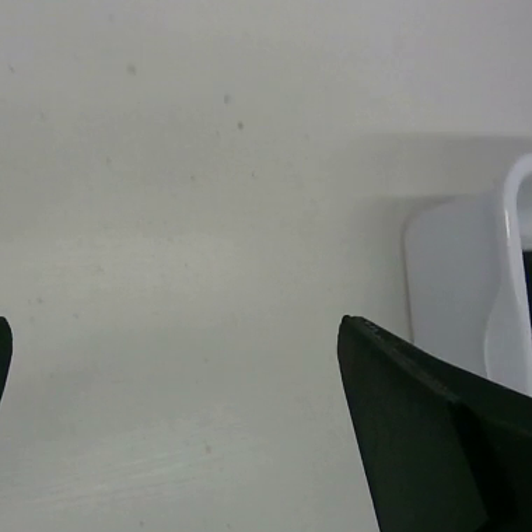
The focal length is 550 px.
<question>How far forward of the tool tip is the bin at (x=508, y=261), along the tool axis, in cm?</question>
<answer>17.7 centimeters ahead.</answer>
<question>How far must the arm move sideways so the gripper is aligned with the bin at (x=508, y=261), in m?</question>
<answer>0.240 meters to the right or so.</answer>
